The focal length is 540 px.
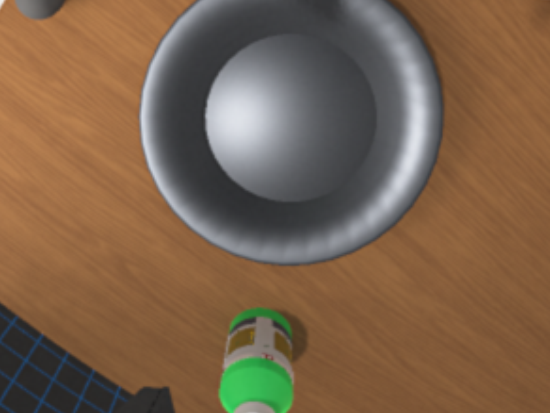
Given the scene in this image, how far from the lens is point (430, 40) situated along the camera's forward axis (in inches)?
14.53

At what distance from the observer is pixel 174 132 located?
388 mm

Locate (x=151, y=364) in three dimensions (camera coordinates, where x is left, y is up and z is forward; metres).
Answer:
(0.117, -0.143, 0.473)

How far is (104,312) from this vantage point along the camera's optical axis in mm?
456

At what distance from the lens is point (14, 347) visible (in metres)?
0.684

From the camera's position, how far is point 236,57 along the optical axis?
0.375m

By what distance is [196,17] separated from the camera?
354 millimetres

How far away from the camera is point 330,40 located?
368 mm

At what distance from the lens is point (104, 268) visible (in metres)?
0.441

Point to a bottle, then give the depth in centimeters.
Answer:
(257, 374), 36.7 centimeters

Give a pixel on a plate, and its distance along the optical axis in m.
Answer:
(291,115), 0.389 m

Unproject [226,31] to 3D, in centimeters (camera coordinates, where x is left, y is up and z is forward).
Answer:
(3.6, 12.2, 36.3)
